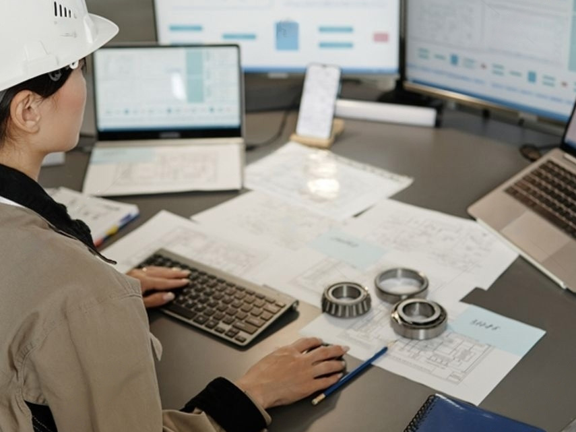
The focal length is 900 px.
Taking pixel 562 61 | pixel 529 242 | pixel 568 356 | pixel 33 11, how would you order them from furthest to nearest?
1. pixel 562 61
2. pixel 529 242
3. pixel 568 356
4. pixel 33 11

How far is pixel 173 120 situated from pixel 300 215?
41 cm

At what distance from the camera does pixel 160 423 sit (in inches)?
43.6

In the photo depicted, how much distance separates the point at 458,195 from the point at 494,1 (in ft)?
1.53

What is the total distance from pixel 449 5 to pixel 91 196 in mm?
912

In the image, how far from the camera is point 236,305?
4.89ft

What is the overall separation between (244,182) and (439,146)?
47cm

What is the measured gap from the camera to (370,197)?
6.04 ft

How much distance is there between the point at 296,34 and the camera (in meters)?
2.17

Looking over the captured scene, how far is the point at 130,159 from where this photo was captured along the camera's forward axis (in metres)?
1.97

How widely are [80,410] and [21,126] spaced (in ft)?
1.23

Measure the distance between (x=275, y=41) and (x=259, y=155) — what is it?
1.05 ft

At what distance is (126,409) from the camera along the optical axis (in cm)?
107

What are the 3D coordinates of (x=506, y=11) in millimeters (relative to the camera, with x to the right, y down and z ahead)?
(480, -447, 1978)

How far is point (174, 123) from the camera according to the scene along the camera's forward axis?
78.8 inches

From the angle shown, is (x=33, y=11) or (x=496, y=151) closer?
(x=33, y=11)

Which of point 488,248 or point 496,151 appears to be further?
point 496,151

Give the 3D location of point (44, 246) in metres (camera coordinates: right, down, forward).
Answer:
(-0.29, 0.04, 1.09)

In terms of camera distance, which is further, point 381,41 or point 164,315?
point 381,41

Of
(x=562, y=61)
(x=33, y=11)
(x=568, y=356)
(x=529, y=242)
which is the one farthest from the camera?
(x=562, y=61)

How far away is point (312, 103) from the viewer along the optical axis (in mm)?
2086

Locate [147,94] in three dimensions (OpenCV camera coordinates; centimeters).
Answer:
(-31, -27, 199)

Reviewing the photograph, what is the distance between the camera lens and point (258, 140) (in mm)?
2125
